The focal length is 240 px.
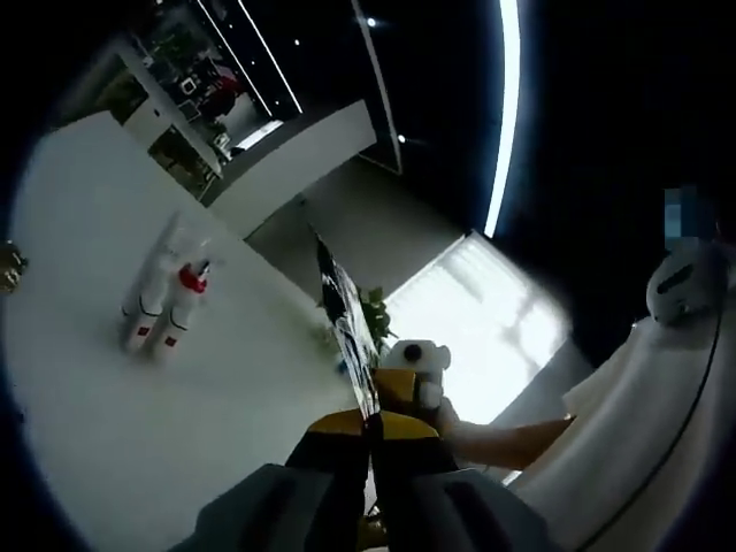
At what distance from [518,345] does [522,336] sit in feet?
0.41

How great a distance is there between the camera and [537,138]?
1437 mm

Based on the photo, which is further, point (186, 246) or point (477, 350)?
point (477, 350)

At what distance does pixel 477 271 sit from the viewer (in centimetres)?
270.0

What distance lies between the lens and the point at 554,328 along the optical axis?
2.34 m

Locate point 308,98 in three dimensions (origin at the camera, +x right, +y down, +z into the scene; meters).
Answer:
(-1.195, -3.597, 3.102)

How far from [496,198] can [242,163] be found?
108.60 inches

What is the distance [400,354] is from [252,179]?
2.73 metres

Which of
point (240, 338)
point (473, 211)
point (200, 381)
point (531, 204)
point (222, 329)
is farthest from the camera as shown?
point (473, 211)

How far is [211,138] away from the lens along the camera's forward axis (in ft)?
7.07

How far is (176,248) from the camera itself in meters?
0.20

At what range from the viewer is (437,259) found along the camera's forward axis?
2.81 meters

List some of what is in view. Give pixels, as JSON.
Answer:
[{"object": "thin glossy packet", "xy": [349, 328]}]

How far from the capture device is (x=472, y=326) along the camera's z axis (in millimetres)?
2507

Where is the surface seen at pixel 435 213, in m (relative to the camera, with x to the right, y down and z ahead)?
(0.792, -1.151, 3.028)

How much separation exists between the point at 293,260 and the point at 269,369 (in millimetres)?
2797

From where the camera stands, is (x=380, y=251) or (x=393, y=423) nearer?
(x=393, y=423)

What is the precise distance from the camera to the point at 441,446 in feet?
0.25
